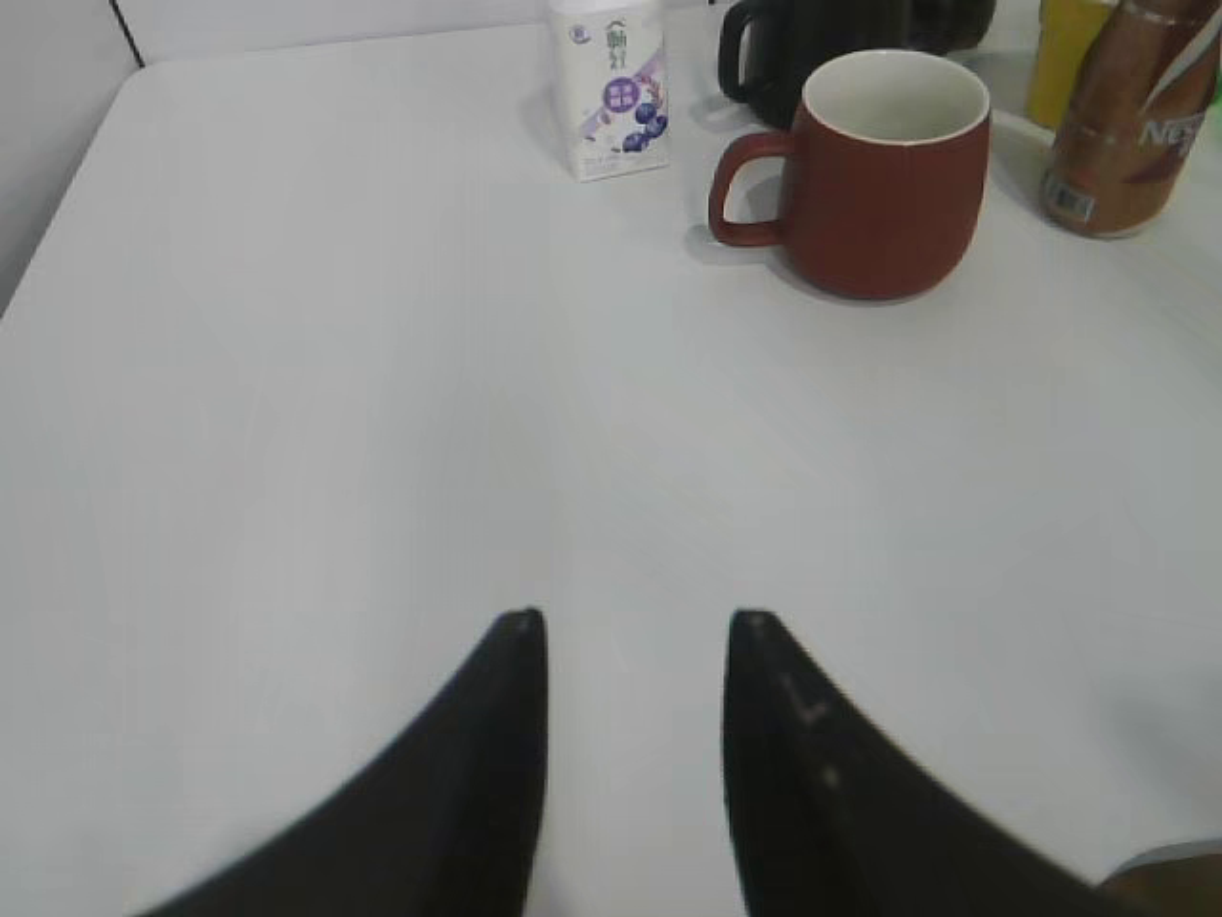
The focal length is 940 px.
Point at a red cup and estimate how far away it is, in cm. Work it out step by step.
Pixel: (884, 151)
Edge pixels: (739, 138), (980, 198)
Size in the image = sqrt((980 - 739)^2 + (198 - 138)^2) = 248 px
Real size ≈ 10.6 cm
Distance = focal length * real size / size in the image = 940 * 10.6 / 248 = 40.2 cm
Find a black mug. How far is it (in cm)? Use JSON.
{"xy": [795, 37], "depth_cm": 49.9}
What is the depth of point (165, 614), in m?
0.34
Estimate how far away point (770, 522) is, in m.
0.35
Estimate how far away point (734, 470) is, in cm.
37.1
